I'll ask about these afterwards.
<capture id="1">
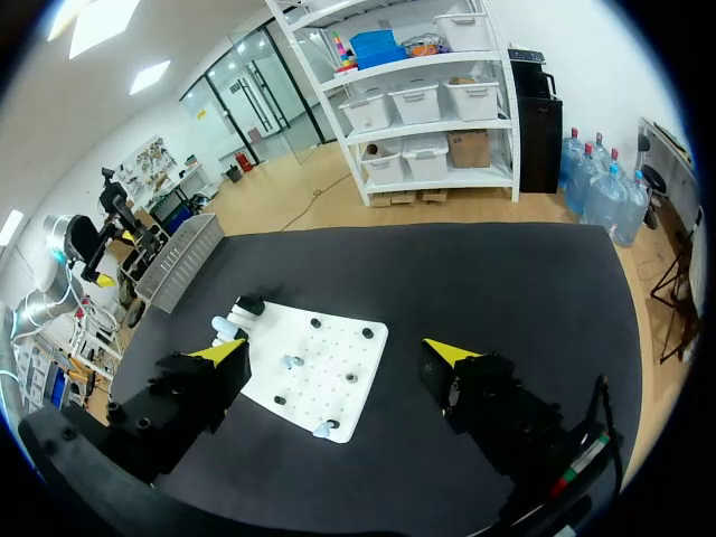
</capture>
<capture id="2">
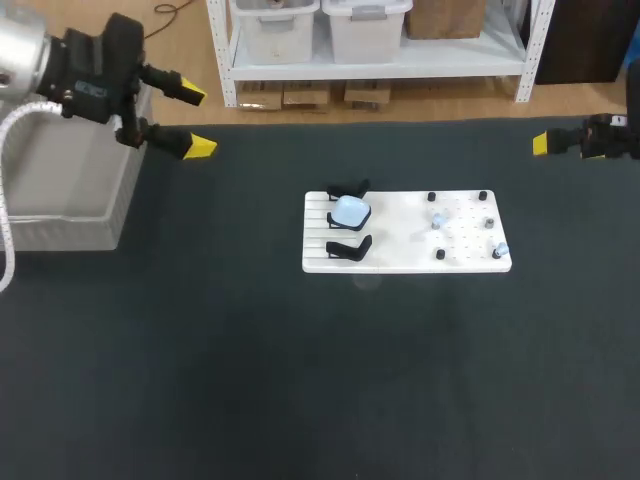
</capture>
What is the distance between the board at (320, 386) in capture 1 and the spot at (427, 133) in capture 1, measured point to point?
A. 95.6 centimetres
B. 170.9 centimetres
B. 170.9 centimetres

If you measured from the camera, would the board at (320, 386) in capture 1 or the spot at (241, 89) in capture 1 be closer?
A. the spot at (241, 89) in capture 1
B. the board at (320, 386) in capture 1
B. the board at (320, 386) in capture 1

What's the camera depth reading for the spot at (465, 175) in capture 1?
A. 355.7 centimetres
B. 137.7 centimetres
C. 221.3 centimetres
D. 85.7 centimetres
B. 137.7 centimetres

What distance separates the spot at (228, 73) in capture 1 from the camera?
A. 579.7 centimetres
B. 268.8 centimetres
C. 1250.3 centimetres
B. 268.8 centimetres

